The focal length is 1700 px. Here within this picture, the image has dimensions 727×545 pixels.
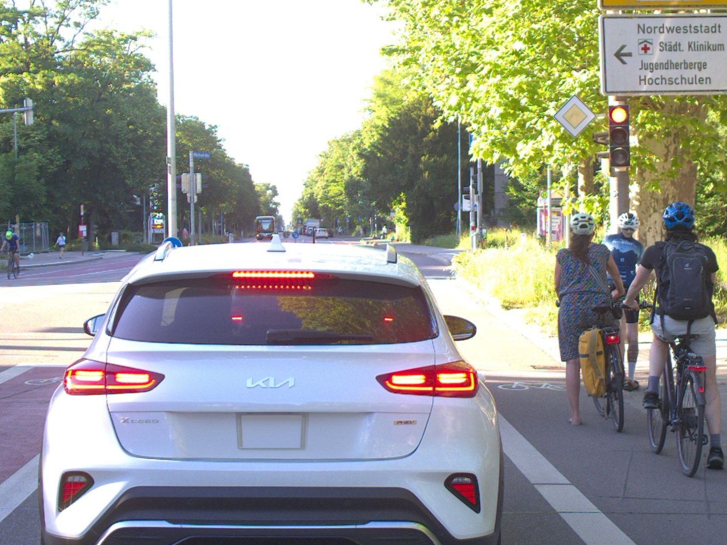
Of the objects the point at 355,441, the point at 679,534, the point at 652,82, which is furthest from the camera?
the point at 652,82

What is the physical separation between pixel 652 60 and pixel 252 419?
1694 centimetres

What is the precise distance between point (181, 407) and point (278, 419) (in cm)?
35

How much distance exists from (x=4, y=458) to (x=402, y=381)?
5951 mm

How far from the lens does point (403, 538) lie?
20.0 ft

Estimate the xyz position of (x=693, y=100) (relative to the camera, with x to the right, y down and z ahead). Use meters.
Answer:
(4.83, -2.50, 24.87)

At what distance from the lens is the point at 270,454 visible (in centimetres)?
605

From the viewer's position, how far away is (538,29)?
23.5 m

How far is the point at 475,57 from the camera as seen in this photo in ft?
81.4

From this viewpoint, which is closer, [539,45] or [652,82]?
[652,82]

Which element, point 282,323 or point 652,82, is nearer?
point 282,323

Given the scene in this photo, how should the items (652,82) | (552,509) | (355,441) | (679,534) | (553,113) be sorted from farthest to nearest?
(553,113)
(652,82)
(552,509)
(679,534)
(355,441)

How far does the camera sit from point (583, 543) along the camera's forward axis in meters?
8.70

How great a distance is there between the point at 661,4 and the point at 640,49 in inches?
25.9

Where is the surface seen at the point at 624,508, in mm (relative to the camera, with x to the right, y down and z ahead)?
(1477, 1330, 9645)

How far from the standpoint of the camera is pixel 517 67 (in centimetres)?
2412

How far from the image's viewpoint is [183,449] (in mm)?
6111

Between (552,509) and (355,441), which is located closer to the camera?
(355,441)

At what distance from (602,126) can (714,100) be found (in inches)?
157

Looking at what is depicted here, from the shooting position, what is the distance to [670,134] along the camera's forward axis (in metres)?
25.7

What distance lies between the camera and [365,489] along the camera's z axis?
605cm

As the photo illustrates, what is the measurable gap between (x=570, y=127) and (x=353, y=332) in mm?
16996

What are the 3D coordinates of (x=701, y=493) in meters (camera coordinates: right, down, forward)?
(2.07, 1.34, 10.41)
